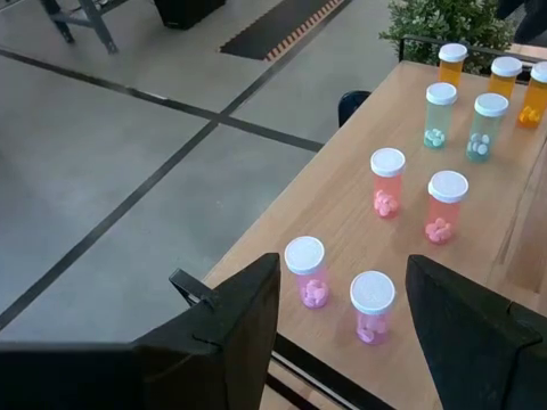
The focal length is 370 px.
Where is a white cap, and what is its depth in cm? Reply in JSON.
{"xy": [372, 286], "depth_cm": 22.1}
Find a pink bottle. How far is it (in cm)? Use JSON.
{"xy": [305, 248], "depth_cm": 24.2}
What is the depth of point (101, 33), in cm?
291.0
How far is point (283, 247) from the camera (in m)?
0.320
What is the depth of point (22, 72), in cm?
292.4
